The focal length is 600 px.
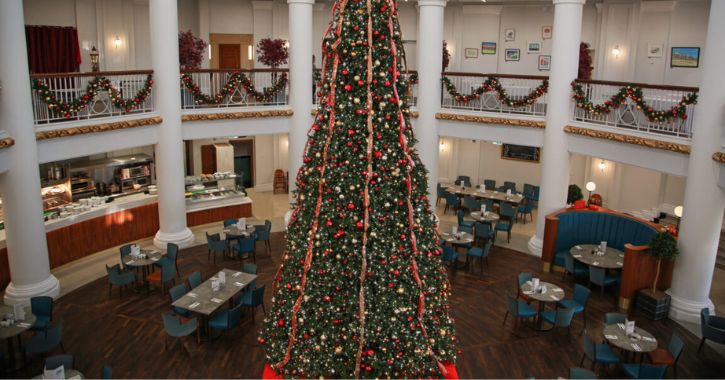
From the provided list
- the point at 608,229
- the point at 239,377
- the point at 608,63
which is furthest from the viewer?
the point at 608,63

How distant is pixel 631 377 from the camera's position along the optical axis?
28.9 feet

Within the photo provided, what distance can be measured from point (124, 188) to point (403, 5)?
11.0 m

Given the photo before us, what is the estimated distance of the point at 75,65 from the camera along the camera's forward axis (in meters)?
16.1

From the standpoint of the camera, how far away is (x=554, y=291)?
11086mm

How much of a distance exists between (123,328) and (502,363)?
21.8 ft

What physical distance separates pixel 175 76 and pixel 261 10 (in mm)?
6654

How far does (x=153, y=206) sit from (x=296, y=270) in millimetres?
9776

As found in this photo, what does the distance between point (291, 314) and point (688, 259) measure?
8.20m

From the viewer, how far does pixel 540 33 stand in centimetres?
1955

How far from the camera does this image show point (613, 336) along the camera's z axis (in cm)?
945

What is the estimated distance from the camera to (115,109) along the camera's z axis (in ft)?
44.2

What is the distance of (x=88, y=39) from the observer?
16.6 m

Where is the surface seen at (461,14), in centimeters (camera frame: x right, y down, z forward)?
(337, -598, 2034)

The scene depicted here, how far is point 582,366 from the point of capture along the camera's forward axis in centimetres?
972

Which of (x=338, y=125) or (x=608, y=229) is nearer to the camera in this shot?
(x=338, y=125)

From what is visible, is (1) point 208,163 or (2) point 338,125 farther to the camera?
(1) point 208,163

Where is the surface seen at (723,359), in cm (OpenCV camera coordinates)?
(609, 286, 1006)

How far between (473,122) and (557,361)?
705 cm

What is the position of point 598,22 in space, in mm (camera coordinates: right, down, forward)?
(7309, -5188, 18484)

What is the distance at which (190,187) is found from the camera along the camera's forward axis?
666 inches

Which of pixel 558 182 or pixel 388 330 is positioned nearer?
pixel 388 330

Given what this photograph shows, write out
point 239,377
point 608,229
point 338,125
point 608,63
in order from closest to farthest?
1. point 338,125
2. point 239,377
3. point 608,229
4. point 608,63
